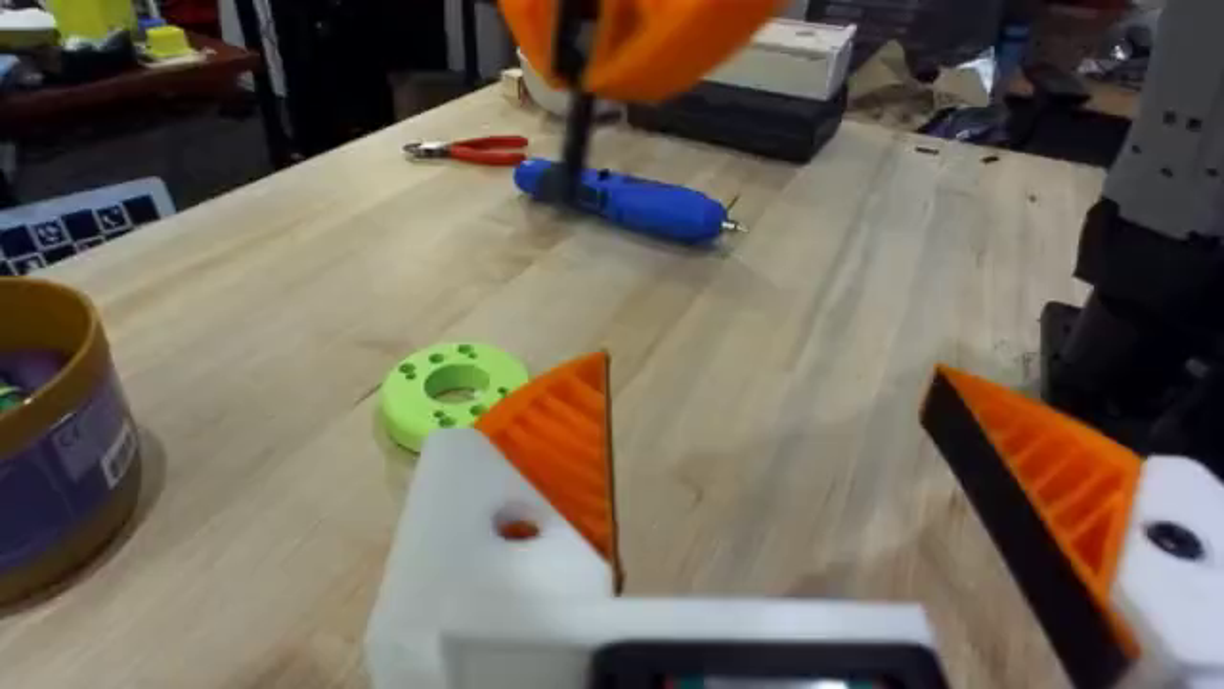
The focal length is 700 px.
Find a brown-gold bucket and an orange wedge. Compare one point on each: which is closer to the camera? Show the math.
Brown-gold bucket: at (48, 460), depth ≈ 28.4 cm
Orange wedge: at (565, 450), depth ≈ 16.0 cm
Compare the depths: 16.0 < 28.4
Answer: orange wedge
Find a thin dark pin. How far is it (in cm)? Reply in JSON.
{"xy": [576, 123], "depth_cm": 11.4}
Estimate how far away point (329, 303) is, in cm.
51.2
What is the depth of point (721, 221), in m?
0.59
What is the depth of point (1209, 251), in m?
0.34
